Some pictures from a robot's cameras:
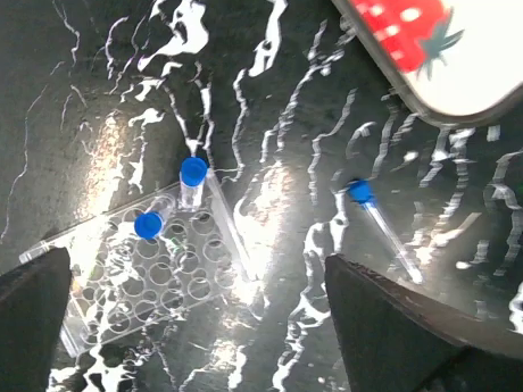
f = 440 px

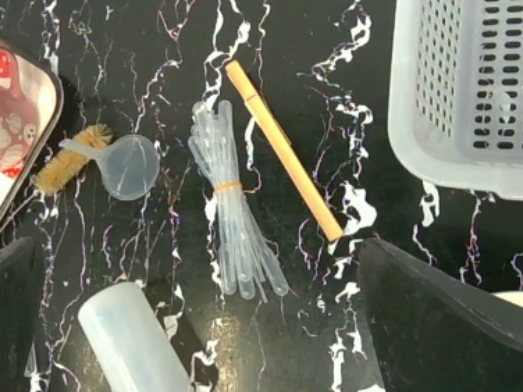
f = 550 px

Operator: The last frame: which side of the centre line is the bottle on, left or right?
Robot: left
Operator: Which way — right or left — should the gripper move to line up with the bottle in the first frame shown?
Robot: right
